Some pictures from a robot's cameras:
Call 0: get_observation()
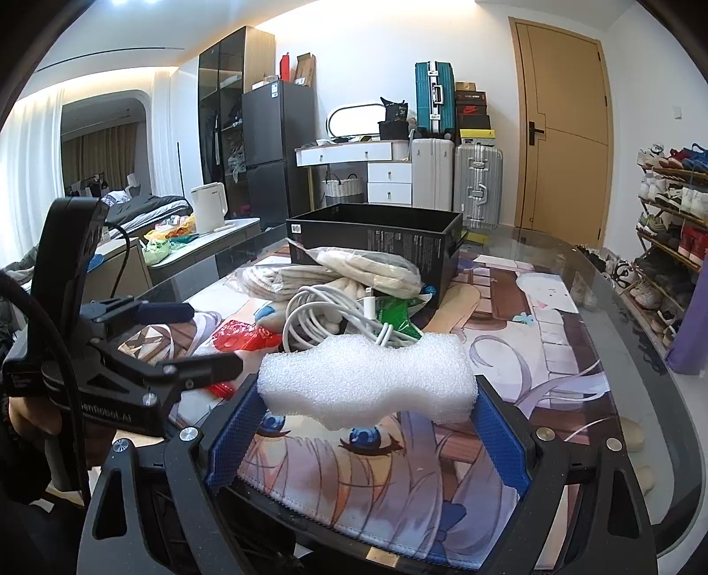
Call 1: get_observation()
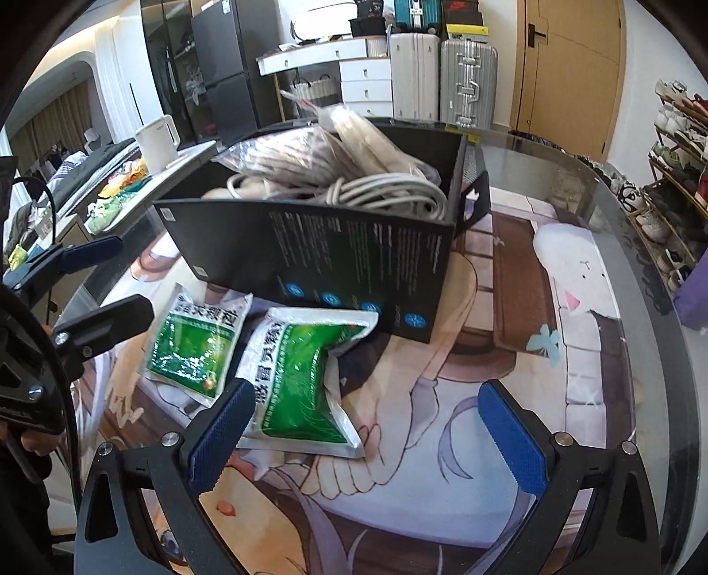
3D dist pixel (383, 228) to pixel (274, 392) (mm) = 81
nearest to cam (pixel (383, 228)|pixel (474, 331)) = pixel (383, 228)
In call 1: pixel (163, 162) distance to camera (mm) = 719
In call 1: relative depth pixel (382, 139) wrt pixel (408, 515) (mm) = 33
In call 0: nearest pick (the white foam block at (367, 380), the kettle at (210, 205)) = white foam block
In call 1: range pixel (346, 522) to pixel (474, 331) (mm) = 114
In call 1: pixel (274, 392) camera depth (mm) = 109
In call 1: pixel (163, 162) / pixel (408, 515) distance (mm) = 1218
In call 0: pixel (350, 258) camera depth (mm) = 203
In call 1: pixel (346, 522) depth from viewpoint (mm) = 86
